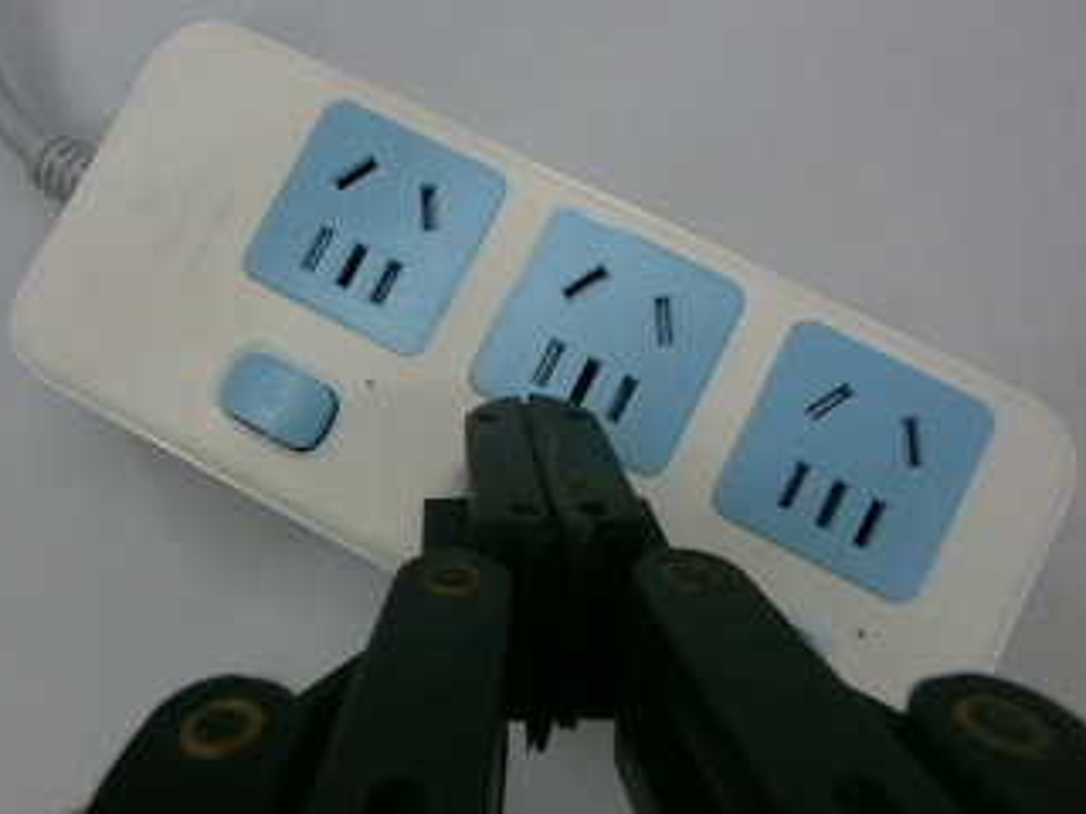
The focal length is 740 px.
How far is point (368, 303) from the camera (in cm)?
12.0
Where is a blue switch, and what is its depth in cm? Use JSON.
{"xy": [276, 398], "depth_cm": 11.8}
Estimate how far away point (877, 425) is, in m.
0.11
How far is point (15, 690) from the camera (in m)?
0.14
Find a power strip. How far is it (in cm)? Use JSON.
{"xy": [324, 276], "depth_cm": 12.1}
